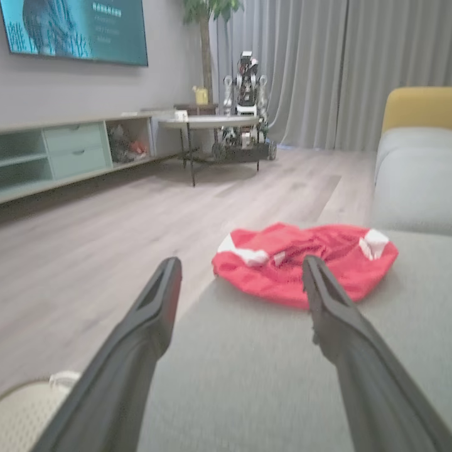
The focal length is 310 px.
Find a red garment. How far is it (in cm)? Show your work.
Position in the image: (257, 261)
Opposite edges: (212, 263), (388, 269)
Size in the image = sqrt((388 - 212)^2 + (269 - 263)^2) = 176 px
Real size: about 22.8 cm
Distance from the camera = focal length * real size / size in the image = 310 * 22.8 / 176 = 40.2 cm
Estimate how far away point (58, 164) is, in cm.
186.7
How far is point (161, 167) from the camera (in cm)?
296.7
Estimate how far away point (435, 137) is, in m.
1.906
